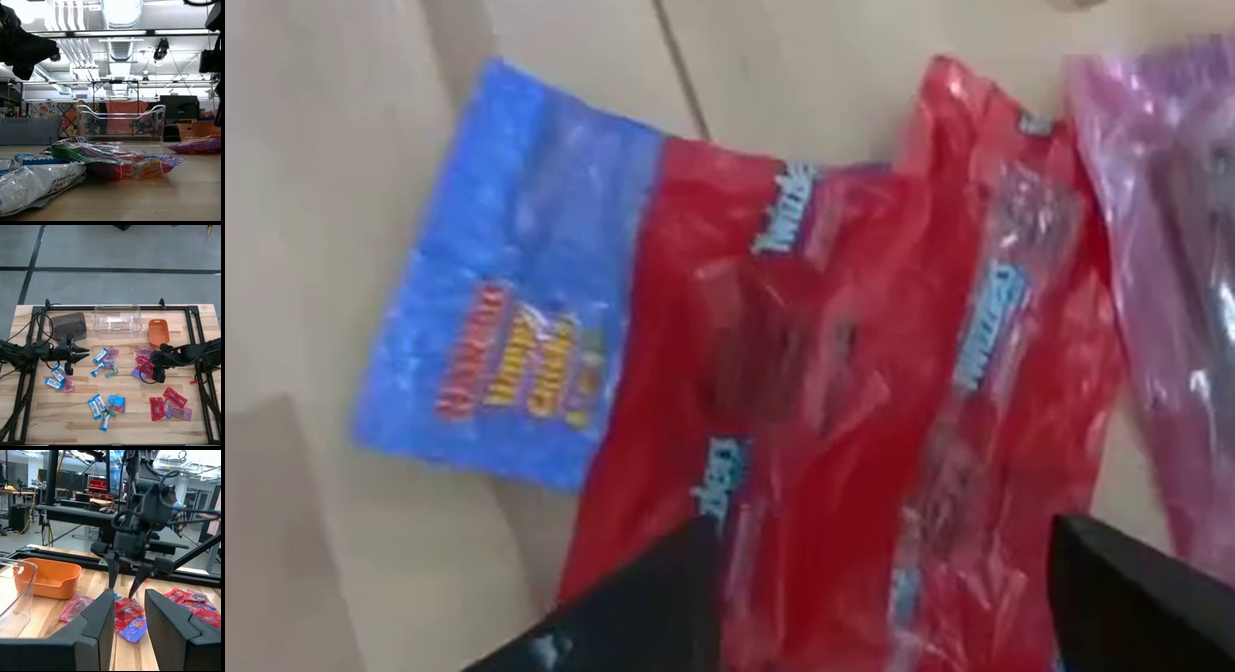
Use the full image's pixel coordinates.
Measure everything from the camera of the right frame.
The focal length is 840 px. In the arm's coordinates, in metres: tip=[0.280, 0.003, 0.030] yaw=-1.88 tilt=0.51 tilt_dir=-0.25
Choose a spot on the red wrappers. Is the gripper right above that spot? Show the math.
Red wrappers: at (834, 477)
Spot straight below the gripper: (902, 559)
Error right in the picture ≈ -0.010 m
Error up in the picture ≈ 0.012 m
Picture right, in the arm's axes = (cos(yaw), sin(yaw)) = (cos(-1.88), sin(-1.88)) = (-0.304, -0.953)
Picture up, in the arm's axes = (-sin(yaw), cos(yaw)) = (0.953, -0.304)
Move = error right × picture right + error up × picture up = -0.010 × (-0.304, -0.953) + 0.012 × (0.953, -0.304) = (0.014, 0.006) m
Goal = tip + move = (0.280, 0.003) + (0.014, 0.006) = (0.294, 0.009) m
Length of the move = √(0.014² + 0.006²) = 0.015 m
Lined up (within 0.02 m)? 0.015 < 0.02, so yes
